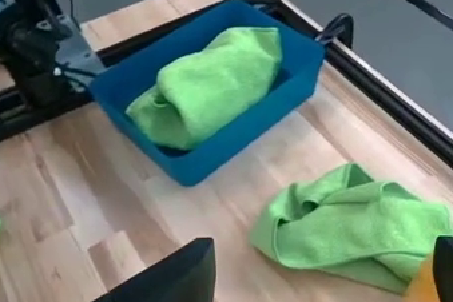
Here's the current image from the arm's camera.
Operator: How far are you from the lime green towel at (218,79)? Measure from the fingertips. Tell me briefly.
Robot: approx 17.2 inches
